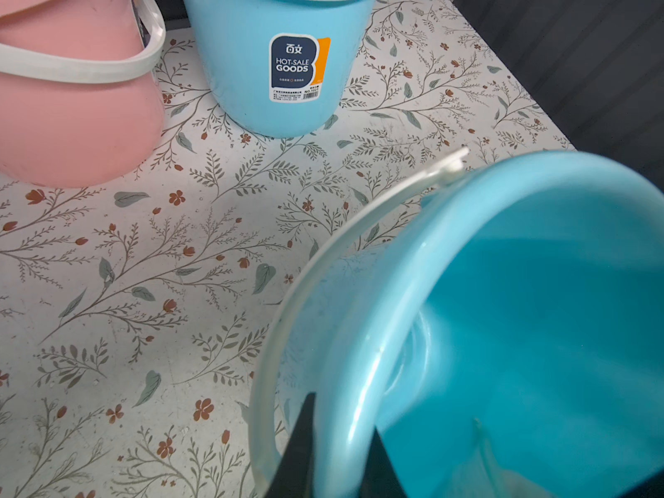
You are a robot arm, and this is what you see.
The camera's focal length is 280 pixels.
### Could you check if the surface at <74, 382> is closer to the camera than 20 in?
Yes.

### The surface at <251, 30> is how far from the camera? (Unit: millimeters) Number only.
223

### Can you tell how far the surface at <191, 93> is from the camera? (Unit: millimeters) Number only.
353

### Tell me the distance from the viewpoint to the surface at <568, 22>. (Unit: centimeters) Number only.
46.9

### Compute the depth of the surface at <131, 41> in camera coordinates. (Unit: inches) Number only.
8.6

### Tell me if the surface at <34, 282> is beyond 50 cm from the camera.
No.

